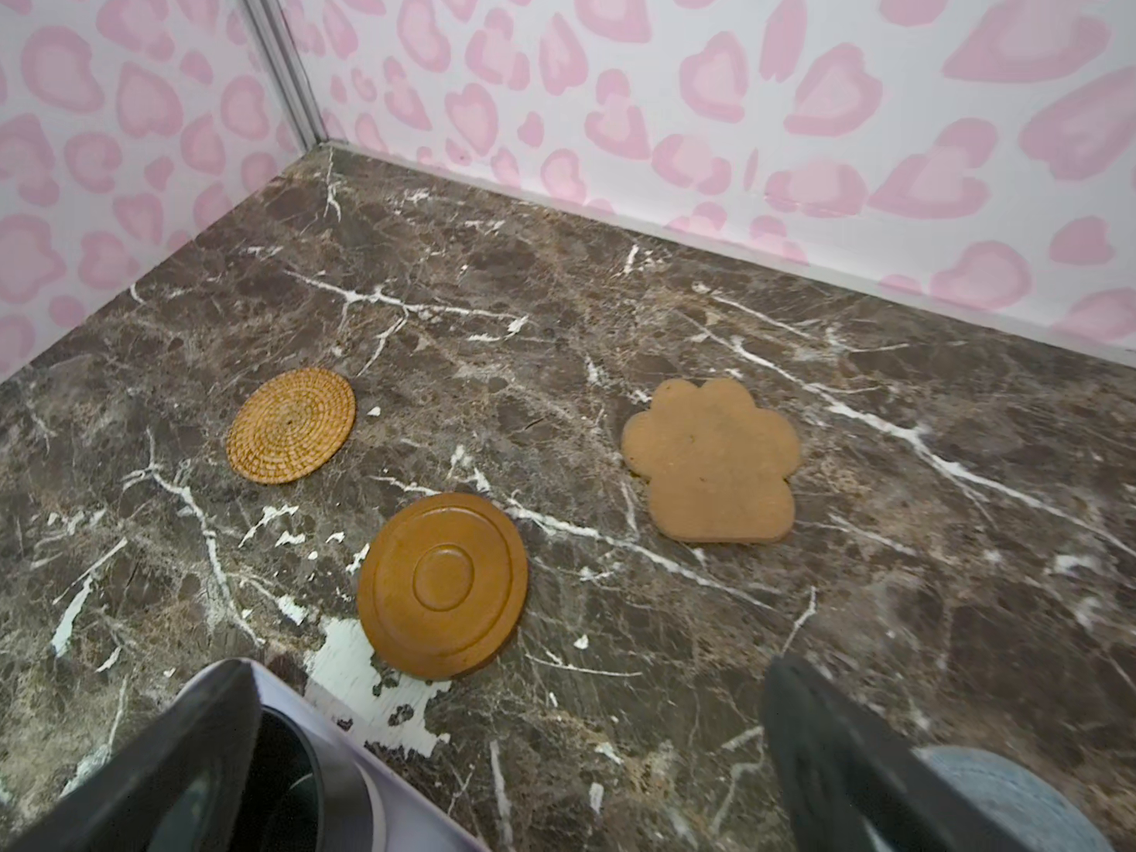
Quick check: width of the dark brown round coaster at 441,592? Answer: My estimate is 4.2 in.
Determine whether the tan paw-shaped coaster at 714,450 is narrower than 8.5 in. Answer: yes
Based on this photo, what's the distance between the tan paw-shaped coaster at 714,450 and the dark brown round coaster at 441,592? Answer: I get 8.0 in.
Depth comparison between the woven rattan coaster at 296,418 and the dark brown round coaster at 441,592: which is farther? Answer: The woven rattan coaster, it's more distant.
